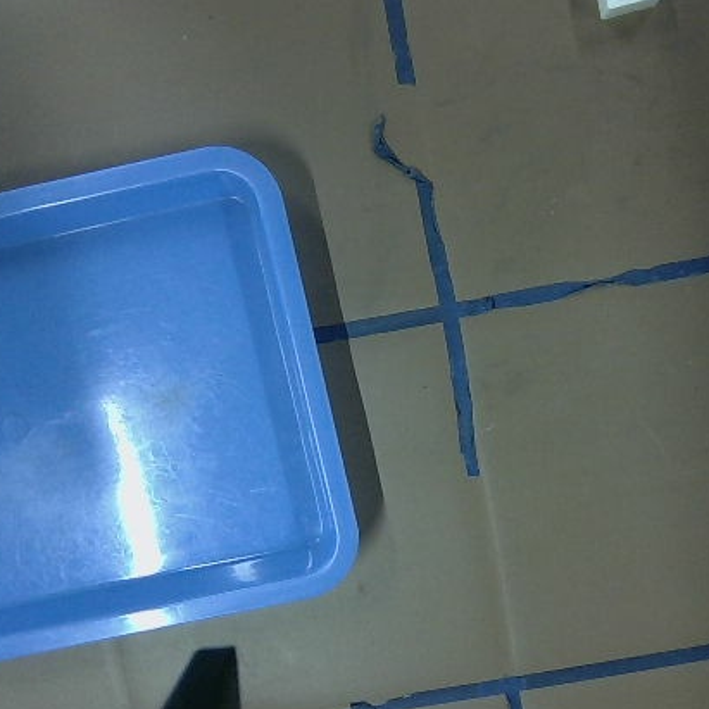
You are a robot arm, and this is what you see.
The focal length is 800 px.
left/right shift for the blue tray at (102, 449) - Left by 20.8 centimeters
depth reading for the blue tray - 49.4 centimeters
